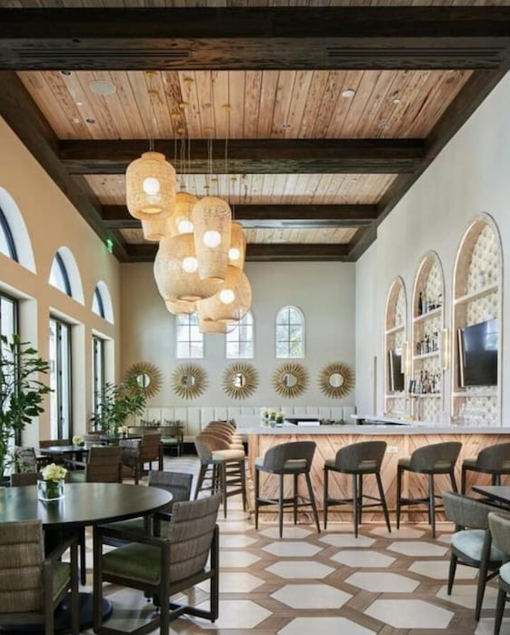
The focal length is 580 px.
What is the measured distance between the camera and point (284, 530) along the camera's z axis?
523 cm

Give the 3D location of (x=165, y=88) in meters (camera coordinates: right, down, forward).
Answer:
(-0.91, -2.32, 5.94)

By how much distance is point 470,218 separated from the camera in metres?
6.27

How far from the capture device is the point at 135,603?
348cm

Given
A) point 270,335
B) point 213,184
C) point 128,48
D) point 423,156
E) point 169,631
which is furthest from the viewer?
point 270,335

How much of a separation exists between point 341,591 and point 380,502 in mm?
2143

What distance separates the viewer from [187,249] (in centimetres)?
542

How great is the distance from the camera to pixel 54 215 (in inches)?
307

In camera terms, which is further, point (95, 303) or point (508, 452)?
point (95, 303)

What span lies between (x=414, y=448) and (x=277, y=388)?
725 cm

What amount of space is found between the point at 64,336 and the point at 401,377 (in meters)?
5.38

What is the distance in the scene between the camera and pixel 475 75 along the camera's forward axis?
5772 millimetres

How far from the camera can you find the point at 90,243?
1003 cm

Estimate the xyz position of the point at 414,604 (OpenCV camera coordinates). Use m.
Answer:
(0.96, 1.73, 3.47)

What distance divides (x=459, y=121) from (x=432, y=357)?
119 inches

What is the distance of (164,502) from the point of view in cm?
314

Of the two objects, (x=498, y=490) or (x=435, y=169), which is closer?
(x=498, y=490)

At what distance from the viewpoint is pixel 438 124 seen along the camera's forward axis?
6.87 m

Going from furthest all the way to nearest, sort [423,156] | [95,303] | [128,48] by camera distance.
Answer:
[95,303] → [423,156] → [128,48]

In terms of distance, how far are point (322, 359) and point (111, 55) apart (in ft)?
30.1

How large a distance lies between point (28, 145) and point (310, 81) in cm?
323

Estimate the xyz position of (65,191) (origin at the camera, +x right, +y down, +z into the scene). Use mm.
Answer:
(-2705, -1799, 8315)
